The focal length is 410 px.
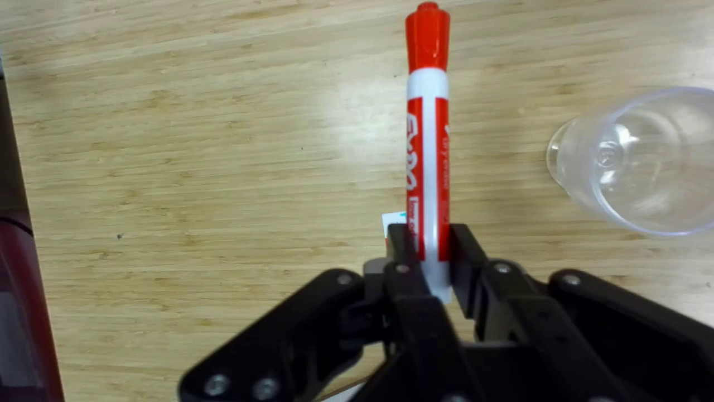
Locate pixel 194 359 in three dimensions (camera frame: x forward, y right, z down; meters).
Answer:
(0.471, -0.188, 0.180)

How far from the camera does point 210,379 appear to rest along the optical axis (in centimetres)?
8.3

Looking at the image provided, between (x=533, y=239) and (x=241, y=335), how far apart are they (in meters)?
0.330

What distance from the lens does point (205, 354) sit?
1.533ft

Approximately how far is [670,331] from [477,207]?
0.919 ft

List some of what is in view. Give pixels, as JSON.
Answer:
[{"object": "glass", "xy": [641, 168]}]

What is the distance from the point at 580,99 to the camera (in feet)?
1.122

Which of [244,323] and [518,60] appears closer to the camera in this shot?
[518,60]

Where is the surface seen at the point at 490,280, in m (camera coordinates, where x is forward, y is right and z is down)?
(0.124, 0.040, 0.023)

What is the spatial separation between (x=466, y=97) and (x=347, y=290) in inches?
11.41

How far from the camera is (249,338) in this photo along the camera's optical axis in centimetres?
9.5

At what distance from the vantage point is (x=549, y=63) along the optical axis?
1.124 feet

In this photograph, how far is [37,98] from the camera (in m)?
0.466

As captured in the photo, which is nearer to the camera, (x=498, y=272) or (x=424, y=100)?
(x=498, y=272)

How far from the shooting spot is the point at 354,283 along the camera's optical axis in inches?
4.67

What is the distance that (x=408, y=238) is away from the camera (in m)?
0.152

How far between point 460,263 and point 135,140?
1.361 ft

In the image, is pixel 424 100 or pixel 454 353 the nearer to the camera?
pixel 454 353
